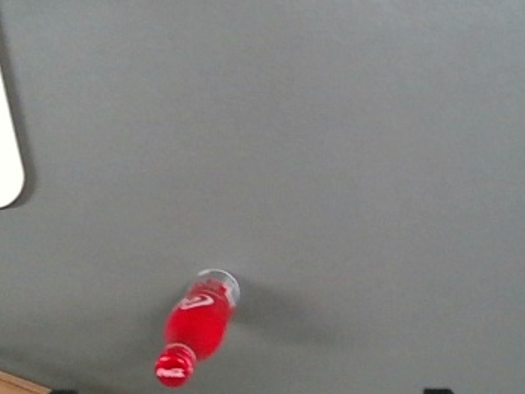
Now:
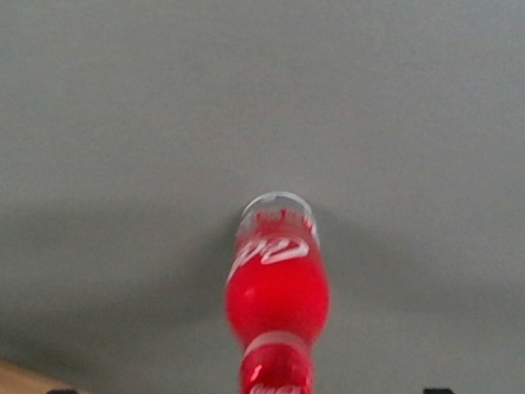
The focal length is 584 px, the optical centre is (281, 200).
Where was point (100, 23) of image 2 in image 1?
[99, 177]
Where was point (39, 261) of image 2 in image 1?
[72, 321]
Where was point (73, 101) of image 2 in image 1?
[86, 223]
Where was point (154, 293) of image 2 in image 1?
[142, 337]
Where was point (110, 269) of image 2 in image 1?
[115, 323]
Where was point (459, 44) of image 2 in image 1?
[312, 171]
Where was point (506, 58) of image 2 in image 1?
[343, 176]
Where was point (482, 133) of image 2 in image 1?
[335, 223]
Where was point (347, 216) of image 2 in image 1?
[257, 281]
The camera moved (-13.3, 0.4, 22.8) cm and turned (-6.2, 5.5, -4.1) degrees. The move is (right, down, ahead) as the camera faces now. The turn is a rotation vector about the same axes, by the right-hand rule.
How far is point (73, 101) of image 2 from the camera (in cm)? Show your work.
In image 1: (86, 223)
Lens distortion: small
Corrected for the turn = (86, 223) rotated by (6.2, -5.5, 4.1) degrees = (22, 143)
Disparity in x = 22 - 73 = -51 px
Pixels from centre = 22 - 281 = -259 px
Depth = (focal length · move right - pixels from centre · move ahead) / disparity = (584 · (-13.3) - (-259) · 22.8) / (-51) = (-7767.2 - (-5905.2)) / (-51) = -1862 / (-51) = 36.5 cm
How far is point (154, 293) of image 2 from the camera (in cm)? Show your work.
In image 1: (142, 337)
Lens distortion: small
Corrected for the turn = (142, 337) rotated by (6.2, -5.5, 4.1) degrees = (77, 262)
Disparity in x = 77 - 154 = -77 px
Pixels from centre = 77 - 281 = -204 px
Depth = (focal length · move right - pixels from centre · move ahead) / disparity = (584 · (-13.3) - (-204) · 22.8) / (-77) = (-7767.2 - (-4651.2)) / (-77) = -3116 / (-77) = 40.5 cm
